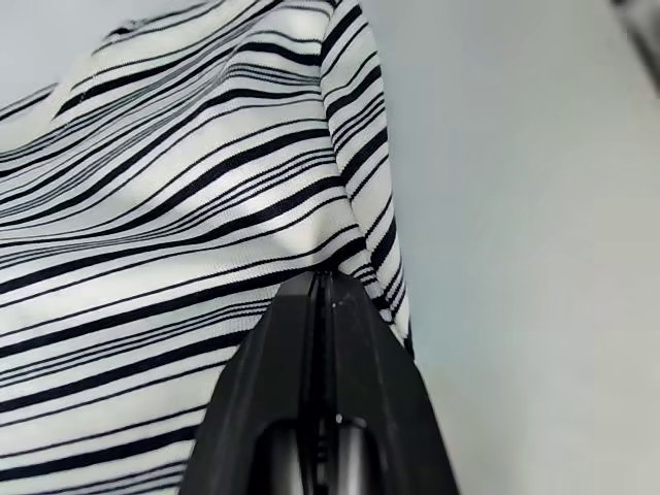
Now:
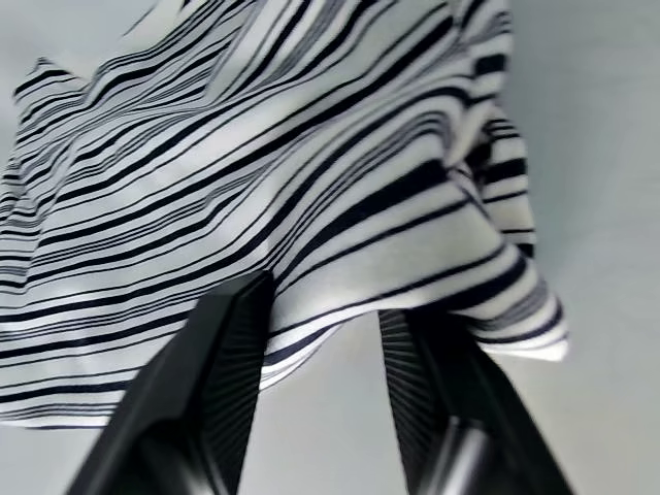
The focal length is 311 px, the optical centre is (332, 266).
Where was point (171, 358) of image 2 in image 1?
on the gripper
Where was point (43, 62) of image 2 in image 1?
out of view
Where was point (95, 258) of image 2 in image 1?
out of view
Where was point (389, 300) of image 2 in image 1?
moved
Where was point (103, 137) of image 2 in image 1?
out of view
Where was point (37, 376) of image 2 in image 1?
out of view
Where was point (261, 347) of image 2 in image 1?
on the gripper
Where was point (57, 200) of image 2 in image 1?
out of view
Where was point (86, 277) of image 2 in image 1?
out of view
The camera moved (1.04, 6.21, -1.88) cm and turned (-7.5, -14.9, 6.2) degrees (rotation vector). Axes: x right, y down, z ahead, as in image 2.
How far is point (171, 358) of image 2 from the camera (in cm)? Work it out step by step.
Same point in image 1: it moves with the camera, so can't triangulate
Estimated depth ≈ 5.7 cm
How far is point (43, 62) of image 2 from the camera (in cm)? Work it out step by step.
Same point in image 1: out of view, so can't triangulate
Estimated depth ≈ 21.3 cm
